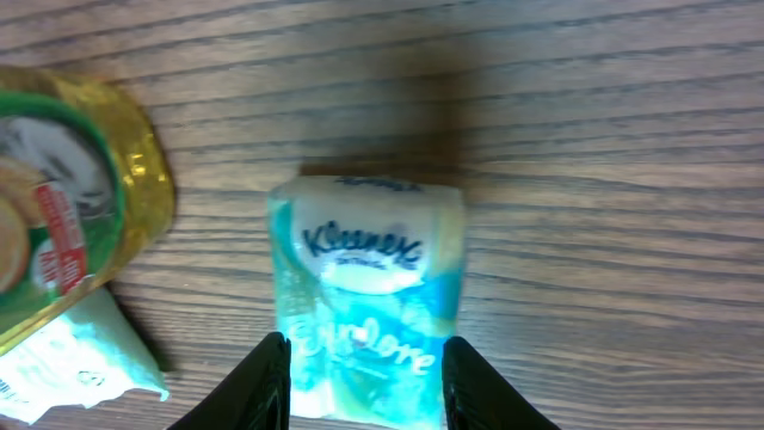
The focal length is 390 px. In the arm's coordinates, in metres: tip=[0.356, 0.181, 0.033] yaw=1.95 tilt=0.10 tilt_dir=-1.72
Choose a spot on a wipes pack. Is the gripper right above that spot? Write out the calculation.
Wipes pack: pixel (367, 232)
Spot straight below the gripper: (379, 340)
Offset right in the image ≈ -0.004 m
Offset up in the image ≈ 0.028 m
Image right, in the arm's axes = (cos(yaw), sin(yaw)) = (cos(1.95), sin(1.95)) = (-0.370, 0.929)
Image up, in the arm's axes = (-sin(yaw), cos(yaw)) = (-0.929, -0.370)
Move = offset right × image right + offset up × image up = -0.004 × (-0.370, 0.929) + 0.028 × (-0.929, -0.370) = (-0.025, -0.014) m
Target = tip + move = (0.356, 0.181) + (-0.025, -0.014) = (0.331, 0.167) m
Distance to move = √((-0.025)² + (-0.014)²) = 0.029 m
Lined up (within 0.02 m)? 0.029 ≥ 0.02, so no
